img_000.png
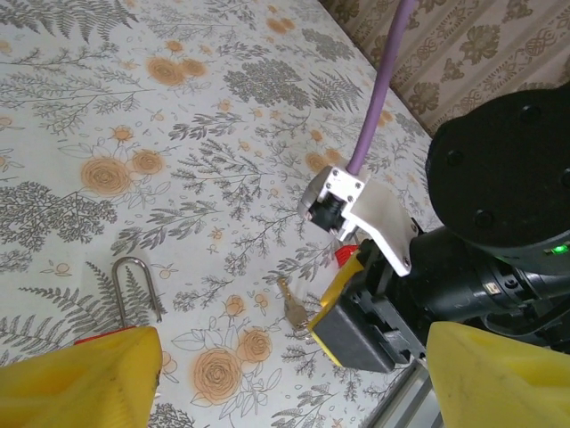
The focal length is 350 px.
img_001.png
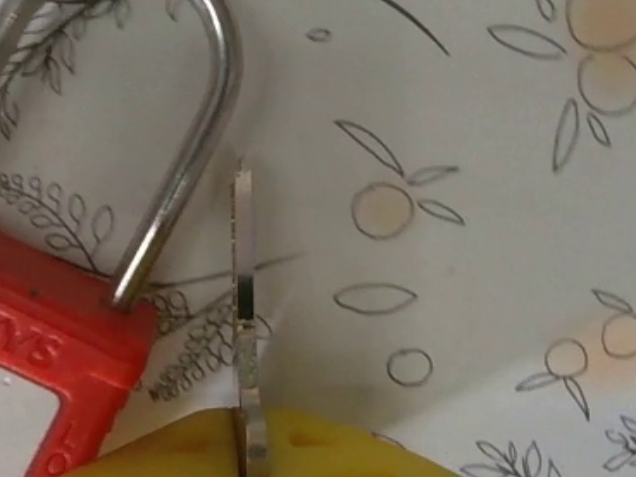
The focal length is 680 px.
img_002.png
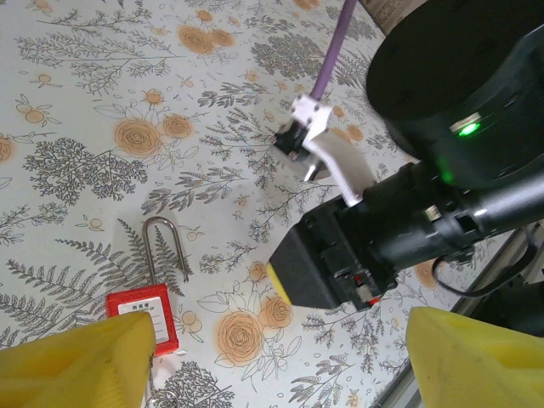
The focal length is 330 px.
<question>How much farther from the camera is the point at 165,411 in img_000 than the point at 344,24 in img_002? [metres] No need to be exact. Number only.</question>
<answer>0.05</answer>
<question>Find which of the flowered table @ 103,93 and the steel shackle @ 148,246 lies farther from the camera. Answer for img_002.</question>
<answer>flowered table</answer>
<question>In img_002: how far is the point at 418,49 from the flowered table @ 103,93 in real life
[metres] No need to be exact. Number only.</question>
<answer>0.28</answer>
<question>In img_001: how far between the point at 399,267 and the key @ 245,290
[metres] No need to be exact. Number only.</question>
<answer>0.02</answer>
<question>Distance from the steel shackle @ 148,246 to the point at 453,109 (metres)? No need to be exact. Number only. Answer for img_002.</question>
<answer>0.22</answer>
